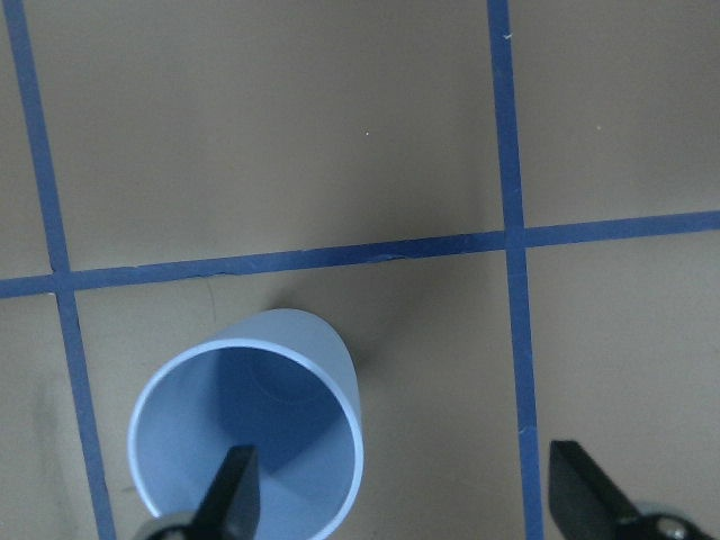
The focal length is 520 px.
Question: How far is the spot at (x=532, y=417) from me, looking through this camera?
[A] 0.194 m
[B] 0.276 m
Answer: B

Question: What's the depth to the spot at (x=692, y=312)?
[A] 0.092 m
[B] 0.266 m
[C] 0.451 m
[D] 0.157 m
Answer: B

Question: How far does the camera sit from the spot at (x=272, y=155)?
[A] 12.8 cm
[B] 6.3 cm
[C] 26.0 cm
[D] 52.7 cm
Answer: C

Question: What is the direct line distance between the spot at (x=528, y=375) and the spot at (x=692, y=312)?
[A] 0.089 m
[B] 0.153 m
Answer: A

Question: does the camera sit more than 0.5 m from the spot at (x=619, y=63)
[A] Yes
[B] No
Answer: B

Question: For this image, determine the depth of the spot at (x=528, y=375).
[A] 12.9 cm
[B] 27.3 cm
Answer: B

